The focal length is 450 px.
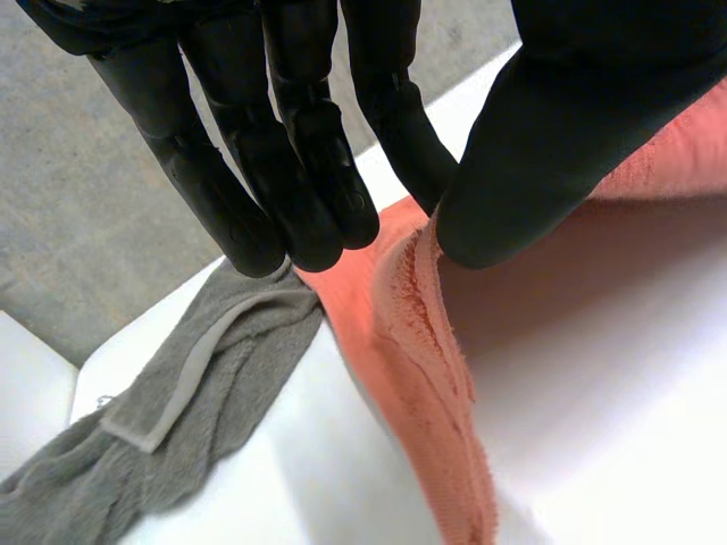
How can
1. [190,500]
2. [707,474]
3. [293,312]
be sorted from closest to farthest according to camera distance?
[707,474], [190,500], [293,312]

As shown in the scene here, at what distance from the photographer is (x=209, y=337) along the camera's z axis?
341 mm

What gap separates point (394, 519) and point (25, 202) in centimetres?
58.4

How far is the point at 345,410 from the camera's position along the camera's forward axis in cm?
31.1

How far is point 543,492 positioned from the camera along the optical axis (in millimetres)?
211

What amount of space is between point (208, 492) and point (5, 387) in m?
0.315

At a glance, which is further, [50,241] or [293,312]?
[50,241]

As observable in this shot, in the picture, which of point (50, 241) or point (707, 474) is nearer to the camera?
point (707, 474)

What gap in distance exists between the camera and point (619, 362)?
0.789ft

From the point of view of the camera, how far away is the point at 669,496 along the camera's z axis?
0.188 m

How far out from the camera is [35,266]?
0.579 meters

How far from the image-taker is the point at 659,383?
0.223m

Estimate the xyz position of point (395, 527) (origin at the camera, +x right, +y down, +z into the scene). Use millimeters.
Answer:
(16, 132, 233)

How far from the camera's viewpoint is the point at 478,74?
2.470ft

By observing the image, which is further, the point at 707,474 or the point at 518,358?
the point at 518,358

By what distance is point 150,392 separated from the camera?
32.9cm

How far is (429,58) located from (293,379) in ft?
1.970

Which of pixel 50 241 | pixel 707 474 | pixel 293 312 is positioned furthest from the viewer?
pixel 50 241

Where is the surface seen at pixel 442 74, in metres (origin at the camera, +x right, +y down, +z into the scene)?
(0.132, -0.342, 0.750)

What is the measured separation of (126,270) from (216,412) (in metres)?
0.396

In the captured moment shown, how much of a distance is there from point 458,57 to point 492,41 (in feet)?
0.255

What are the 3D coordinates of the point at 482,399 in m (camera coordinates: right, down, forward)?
(0.070, 0.073, 0.265)

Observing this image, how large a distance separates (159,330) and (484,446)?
0.481 metres
